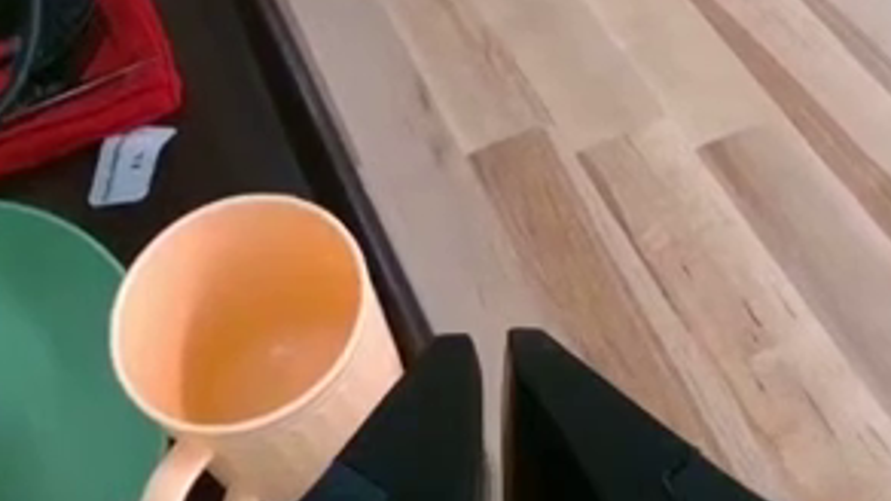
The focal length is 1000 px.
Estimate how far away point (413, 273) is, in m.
0.423
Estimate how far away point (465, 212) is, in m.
0.436
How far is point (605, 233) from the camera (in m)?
0.417
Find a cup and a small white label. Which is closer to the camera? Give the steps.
Cup: pixel (257, 365), depth ≈ 38.4 cm
Small white label: pixel (129, 154), depth ≈ 48.4 cm
Depths: 38.4 < 48.4
Closer to the camera: cup
